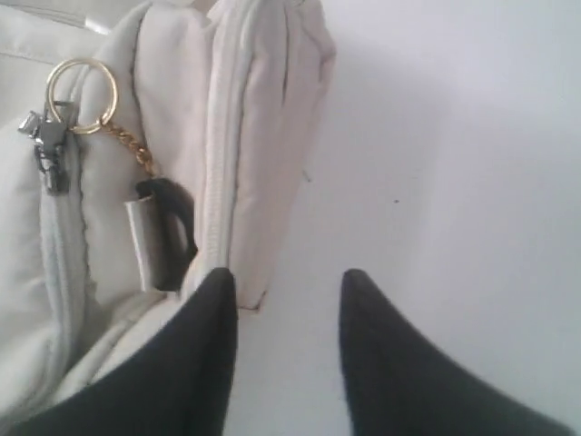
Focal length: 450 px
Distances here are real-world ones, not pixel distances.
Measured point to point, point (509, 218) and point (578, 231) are 6 centimetres apart.
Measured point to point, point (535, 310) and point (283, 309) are 21 centimetres apart.
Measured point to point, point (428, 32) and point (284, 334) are 30 centimetres apart.
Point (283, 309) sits 36 centimetres from the camera.
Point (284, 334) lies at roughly 35 centimetres from the camera.
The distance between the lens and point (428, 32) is 42 centimetres.
